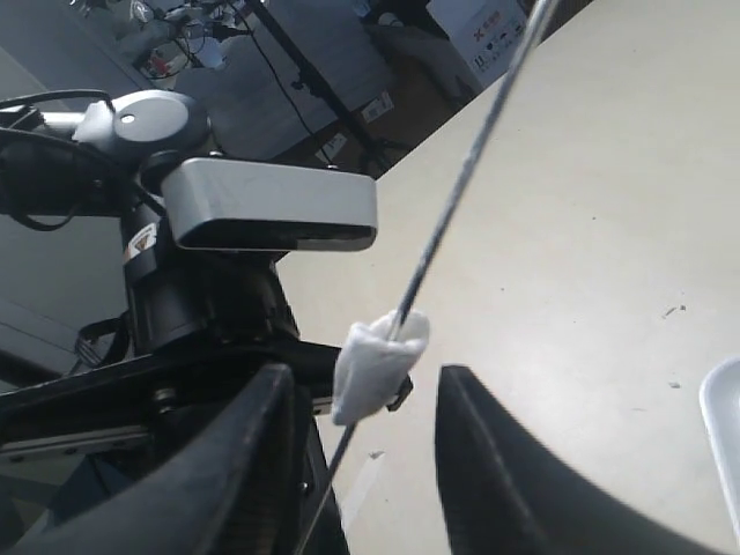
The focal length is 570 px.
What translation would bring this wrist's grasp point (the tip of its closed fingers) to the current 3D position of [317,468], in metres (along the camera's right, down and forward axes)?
(-0.044, 0.155, 0.377)

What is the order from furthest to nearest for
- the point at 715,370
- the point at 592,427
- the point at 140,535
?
the point at 592,427 → the point at 715,370 → the point at 140,535

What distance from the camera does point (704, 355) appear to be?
0.373 metres

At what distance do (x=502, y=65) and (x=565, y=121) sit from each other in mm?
1085

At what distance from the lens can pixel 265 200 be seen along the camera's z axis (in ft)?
0.660

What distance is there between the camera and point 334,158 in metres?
1.926

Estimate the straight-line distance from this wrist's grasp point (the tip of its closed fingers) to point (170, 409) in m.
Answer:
0.111

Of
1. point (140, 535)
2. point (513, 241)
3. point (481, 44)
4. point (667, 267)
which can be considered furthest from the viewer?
point (481, 44)

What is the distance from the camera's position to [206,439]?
0.279ft

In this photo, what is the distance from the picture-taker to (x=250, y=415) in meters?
0.092

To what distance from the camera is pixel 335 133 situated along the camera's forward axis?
74.49 inches

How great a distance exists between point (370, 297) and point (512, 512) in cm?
60.5

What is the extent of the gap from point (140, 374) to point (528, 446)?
15.4cm

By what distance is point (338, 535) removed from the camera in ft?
1.465

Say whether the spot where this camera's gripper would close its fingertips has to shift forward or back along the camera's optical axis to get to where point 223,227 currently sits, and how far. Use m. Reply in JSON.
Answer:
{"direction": "forward", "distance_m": 0.073}

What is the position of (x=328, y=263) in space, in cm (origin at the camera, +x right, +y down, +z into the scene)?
(-5.6, 1.4, 80.7)

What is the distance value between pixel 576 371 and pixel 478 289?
0.153m

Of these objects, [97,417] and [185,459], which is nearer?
[185,459]

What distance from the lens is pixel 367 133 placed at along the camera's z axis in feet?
5.731

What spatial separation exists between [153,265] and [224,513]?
172 mm

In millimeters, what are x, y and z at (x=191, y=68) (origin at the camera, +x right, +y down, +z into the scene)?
(-598, -624, 1941)

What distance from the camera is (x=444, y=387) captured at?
0.108m

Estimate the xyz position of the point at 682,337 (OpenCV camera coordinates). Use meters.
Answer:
(0.214, 0.057, 0.391)

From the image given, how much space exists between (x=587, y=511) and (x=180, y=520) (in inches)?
1.86

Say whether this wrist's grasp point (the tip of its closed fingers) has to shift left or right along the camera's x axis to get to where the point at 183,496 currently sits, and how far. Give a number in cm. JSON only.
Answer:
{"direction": "left", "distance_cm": 2.2}

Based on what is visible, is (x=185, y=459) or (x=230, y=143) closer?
(x=185, y=459)

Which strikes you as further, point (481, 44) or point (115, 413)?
point (481, 44)
